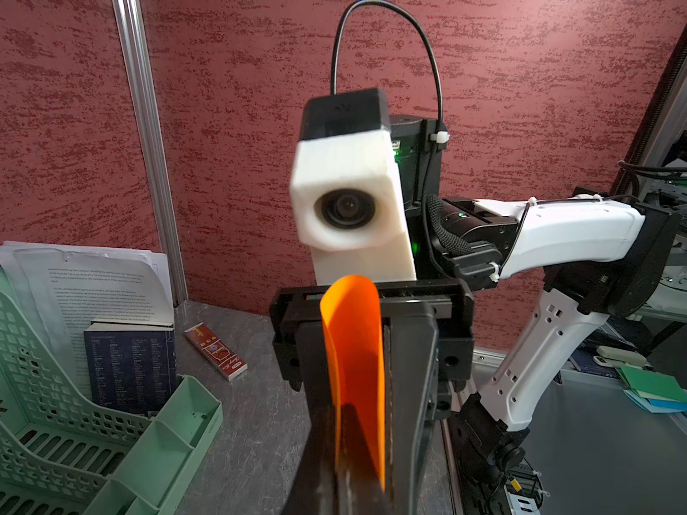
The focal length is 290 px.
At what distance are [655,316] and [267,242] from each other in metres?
1.30

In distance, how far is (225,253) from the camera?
0.79m

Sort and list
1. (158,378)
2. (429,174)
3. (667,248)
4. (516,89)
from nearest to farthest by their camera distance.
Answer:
(429,174)
(667,248)
(158,378)
(516,89)

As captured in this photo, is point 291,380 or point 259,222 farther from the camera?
point 259,222

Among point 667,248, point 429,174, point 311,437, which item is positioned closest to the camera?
point 311,437

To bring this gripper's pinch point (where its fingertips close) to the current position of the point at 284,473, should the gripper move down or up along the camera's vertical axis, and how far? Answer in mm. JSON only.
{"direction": "down", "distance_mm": 287}

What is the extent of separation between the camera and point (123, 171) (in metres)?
0.63

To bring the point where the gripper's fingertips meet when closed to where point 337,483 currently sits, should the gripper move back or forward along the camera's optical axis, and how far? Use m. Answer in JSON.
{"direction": "back", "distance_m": 0.030}

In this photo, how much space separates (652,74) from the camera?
51.9 cm

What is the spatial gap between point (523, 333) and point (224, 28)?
74.7cm

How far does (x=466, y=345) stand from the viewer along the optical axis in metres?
0.14

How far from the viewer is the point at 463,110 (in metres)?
0.58

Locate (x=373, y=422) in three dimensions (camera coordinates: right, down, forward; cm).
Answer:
(0.9, 4.7, 8.9)

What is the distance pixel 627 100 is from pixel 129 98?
38.72 inches

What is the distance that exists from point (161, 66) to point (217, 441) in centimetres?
72.6

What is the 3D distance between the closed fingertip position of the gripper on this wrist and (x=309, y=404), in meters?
0.03

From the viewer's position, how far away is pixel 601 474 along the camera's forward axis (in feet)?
1.75

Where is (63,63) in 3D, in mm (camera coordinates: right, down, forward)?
(-476, -309, 475)

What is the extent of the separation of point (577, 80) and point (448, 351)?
0.64 m

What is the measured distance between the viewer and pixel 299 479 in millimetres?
66

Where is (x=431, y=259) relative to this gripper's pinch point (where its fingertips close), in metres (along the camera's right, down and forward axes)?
(0.069, -0.049, 0.126)

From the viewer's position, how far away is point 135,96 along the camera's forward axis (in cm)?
61.7

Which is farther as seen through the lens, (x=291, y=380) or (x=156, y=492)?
(x=156, y=492)

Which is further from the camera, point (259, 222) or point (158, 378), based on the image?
point (259, 222)

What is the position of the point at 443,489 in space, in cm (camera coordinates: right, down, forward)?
(16.7, 36.1, 49.0)

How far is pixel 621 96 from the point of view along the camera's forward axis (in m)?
0.54

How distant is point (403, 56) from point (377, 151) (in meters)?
0.58
